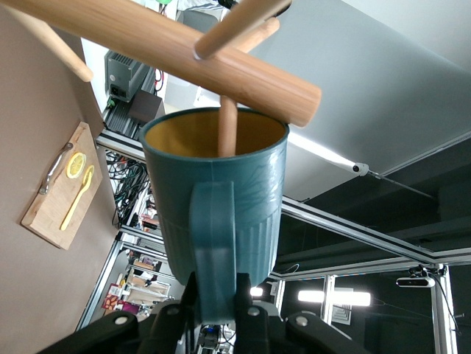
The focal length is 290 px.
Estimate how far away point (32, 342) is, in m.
0.865
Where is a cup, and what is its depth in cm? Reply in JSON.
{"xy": [218, 204], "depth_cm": 12.3}
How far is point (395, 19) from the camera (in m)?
2.100
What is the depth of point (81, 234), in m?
0.958
